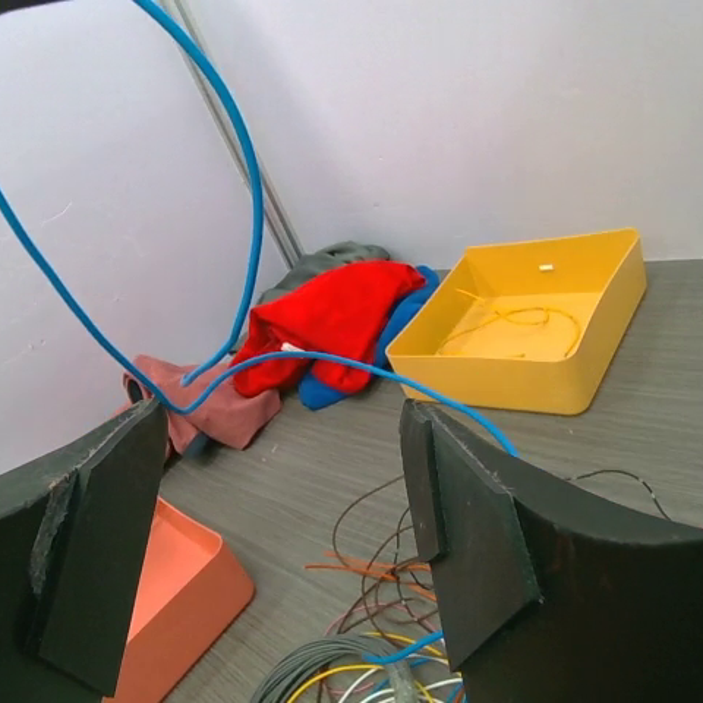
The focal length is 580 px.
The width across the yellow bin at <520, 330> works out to 22 cm.
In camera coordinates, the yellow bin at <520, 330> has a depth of 59 cm.
